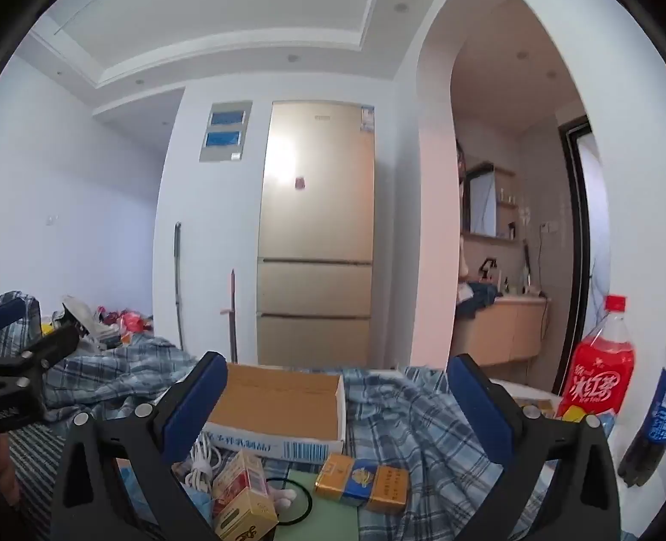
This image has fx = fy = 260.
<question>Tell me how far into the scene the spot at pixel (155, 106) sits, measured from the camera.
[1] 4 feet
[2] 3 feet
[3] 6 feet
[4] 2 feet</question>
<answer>3</answer>
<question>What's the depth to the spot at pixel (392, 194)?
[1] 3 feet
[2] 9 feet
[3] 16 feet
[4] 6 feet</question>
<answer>4</answer>
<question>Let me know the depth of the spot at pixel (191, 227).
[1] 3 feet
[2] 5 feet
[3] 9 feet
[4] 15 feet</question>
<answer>2</answer>
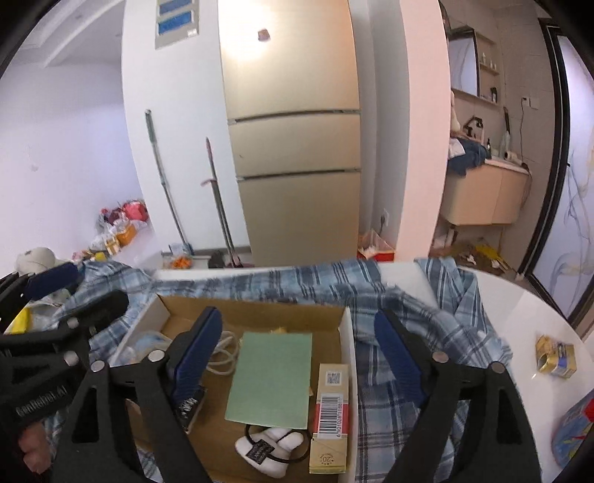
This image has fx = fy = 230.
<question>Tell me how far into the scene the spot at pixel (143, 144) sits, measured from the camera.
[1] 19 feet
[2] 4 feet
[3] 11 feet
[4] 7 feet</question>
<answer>2</answer>
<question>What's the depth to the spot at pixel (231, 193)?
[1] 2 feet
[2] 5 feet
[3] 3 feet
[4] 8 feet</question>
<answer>2</answer>
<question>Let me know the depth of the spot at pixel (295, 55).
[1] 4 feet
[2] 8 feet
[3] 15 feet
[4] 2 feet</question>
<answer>4</answer>
